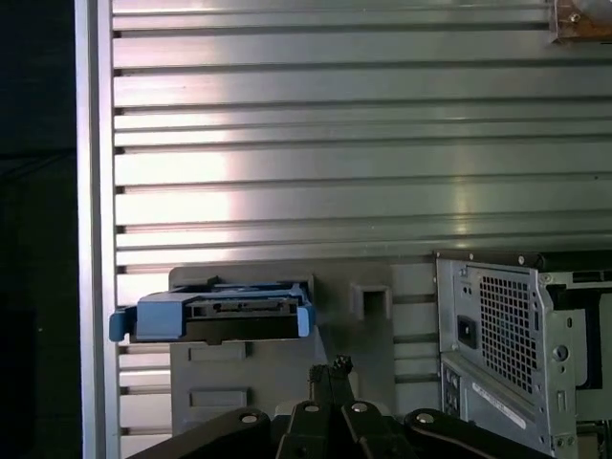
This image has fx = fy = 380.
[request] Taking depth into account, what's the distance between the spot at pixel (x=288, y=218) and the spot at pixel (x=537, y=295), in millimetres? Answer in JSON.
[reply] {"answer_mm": 228}
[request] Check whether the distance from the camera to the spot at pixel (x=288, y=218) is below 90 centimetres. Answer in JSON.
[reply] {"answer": true}
